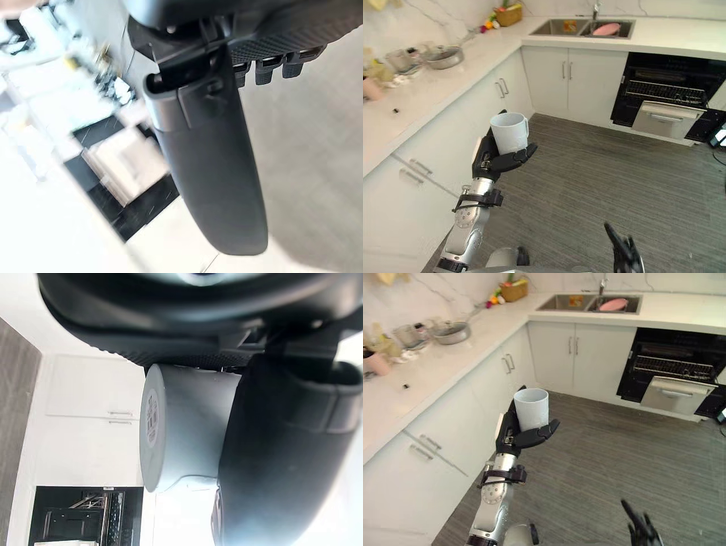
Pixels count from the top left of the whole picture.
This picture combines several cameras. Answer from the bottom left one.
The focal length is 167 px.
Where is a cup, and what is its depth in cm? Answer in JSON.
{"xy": [181, 444], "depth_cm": 6.9}
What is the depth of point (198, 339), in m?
0.05
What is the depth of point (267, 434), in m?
0.05
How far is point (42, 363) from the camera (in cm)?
103.9
